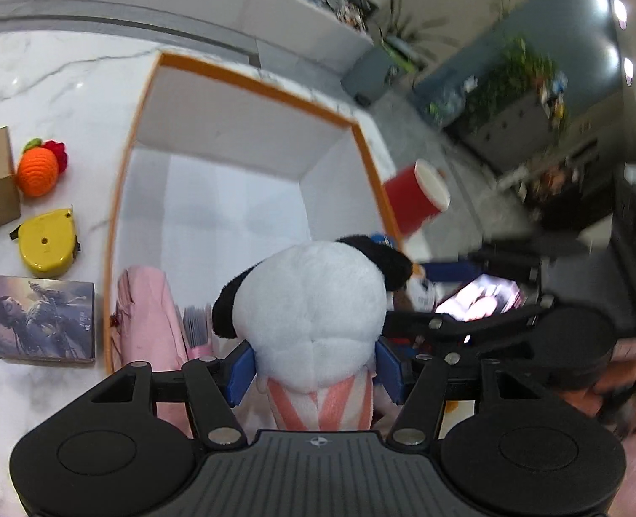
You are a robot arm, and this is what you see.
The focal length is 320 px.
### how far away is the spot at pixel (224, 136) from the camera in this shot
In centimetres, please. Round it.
25 cm

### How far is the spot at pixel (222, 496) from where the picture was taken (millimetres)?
40 mm

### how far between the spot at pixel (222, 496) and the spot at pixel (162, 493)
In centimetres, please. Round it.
1 cm

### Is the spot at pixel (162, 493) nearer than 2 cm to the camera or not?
No

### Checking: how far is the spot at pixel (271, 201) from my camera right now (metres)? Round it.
0.29 m

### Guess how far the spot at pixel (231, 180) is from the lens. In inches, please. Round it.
11 in

